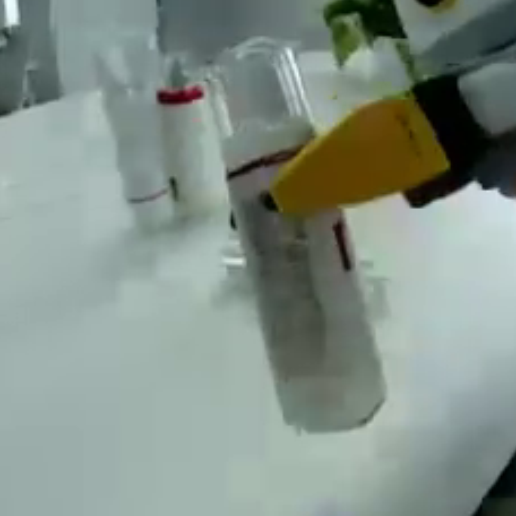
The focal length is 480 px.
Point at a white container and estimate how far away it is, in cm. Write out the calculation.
Pixel: (315, 329)
Edge pixels: (244, 249), (345, 224)
Size in the image = sqrt((345 - 244)**2 + (249 - 224)**2) = 104 px
True size ~ 2.8 cm
Distance from the camera = focal length * true size / size in the image = 480 * 2.8 / 104 = 12.9 cm
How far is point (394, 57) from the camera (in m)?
0.901
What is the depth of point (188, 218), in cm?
46.0
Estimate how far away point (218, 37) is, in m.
2.962
